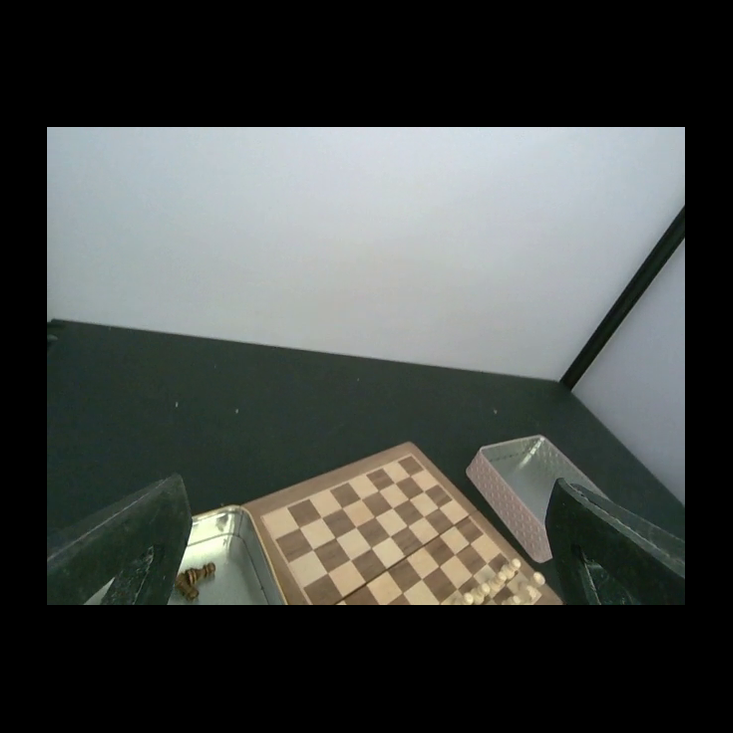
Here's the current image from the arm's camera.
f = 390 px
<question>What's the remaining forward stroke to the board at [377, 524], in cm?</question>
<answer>27.6 cm</answer>
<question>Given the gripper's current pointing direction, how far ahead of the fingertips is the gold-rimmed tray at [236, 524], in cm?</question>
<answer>22.8 cm</answer>
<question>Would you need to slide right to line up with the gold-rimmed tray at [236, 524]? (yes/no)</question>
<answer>no</answer>
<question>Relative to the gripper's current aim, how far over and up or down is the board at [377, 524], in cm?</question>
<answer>0.7 cm right / 30.7 cm down</answer>
